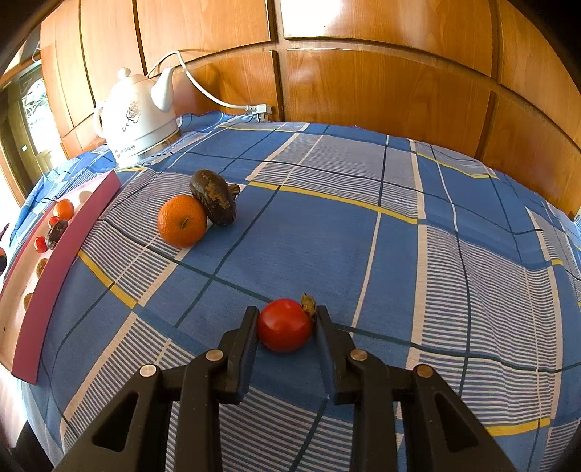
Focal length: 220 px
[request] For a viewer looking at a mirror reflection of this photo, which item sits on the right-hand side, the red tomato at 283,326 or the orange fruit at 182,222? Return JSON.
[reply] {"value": "the orange fruit"}
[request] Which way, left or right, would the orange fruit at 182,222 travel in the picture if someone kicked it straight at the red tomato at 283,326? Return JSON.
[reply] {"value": "right"}
